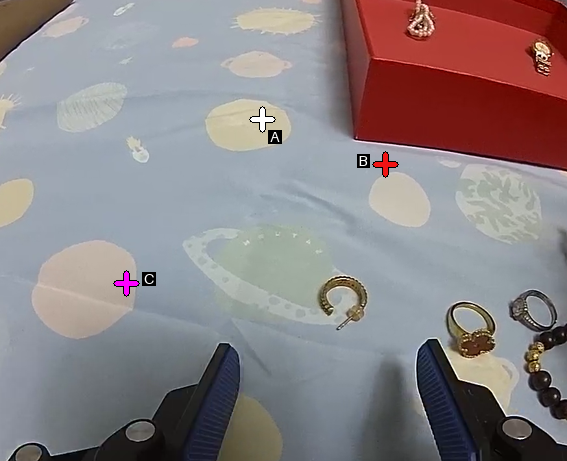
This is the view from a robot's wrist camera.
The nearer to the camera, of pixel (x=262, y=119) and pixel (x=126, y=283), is pixel (x=126, y=283).
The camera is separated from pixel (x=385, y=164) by 192 millimetres.
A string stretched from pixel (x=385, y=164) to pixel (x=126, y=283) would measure 131 millimetres.
